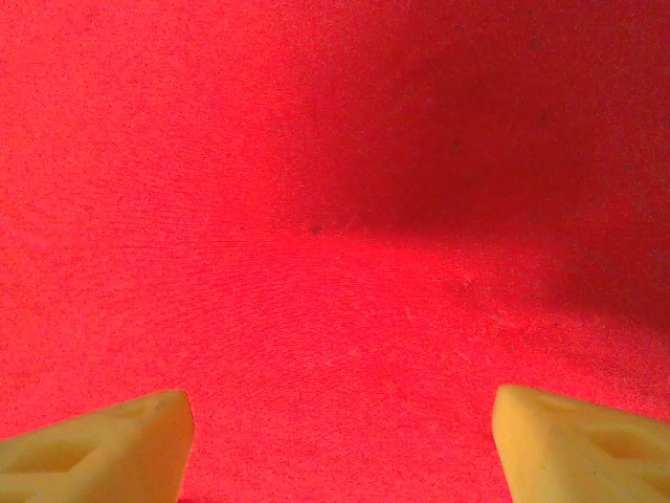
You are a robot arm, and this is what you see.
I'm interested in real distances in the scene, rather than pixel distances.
How far is the spot at pixel x=406, y=93 from the spot at pixel x=44, y=155?
Roughly 178 millimeters.

How far is the spot at pixel x=339, y=335 from the spot at pixel x=84, y=314?
Roughly 135 millimeters.

How far is the spot at pixel x=655, y=46 from the spot at pixel x=380, y=103?
Roughly 73 millimeters.

From the camera, how far is the spot at pixel x=380, y=103?
Roughly 131 millimeters.

whats closer to the camera the spot at pixel x=84, y=314 or the spot at pixel x=185, y=61
The spot at pixel x=185, y=61.

distance camera the spot at pixel x=339, y=335
Roughly 146 millimeters.

Camera distance of the spot at pixel x=655, y=46?
Roughly 103 millimeters.

